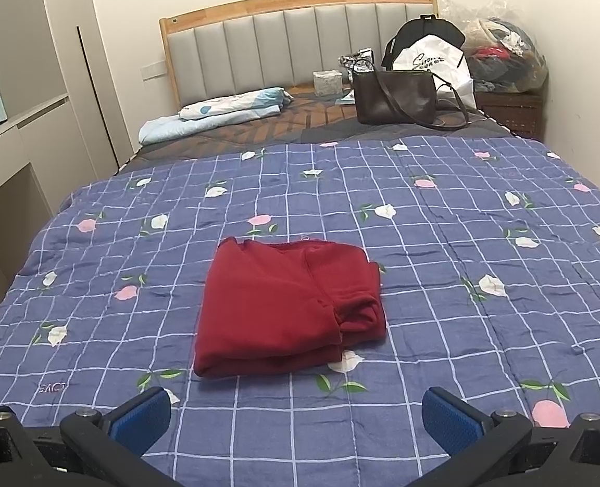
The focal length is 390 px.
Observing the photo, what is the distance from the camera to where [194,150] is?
1444 mm

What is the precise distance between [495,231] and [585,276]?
0.203m

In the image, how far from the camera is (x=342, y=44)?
6.305 ft

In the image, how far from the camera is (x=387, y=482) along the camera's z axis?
1.145 feet

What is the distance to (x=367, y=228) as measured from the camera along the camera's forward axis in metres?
0.764

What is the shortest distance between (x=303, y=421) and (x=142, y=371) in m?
0.255

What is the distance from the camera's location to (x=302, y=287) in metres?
0.558

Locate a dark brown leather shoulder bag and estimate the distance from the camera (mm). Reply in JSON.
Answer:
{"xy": [392, 96], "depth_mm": 1354}

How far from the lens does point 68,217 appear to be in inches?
36.86

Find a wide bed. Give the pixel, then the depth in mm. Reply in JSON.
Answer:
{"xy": [473, 229], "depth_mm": 717}

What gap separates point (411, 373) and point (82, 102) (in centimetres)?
218.3

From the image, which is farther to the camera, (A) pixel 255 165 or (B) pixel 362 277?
(A) pixel 255 165

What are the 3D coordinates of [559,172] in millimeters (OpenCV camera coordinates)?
(705, -220, 888)

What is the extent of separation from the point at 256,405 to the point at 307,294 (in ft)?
0.556

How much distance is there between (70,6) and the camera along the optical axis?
1.654 metres

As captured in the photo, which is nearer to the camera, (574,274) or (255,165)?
(574,274)

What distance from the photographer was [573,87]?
163.2 centimetres

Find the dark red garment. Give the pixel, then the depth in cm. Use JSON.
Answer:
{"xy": [286, 305], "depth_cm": 51.6}

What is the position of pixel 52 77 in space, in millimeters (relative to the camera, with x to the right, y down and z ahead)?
(-1296, -940, 1647)

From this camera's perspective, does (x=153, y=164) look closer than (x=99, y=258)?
No
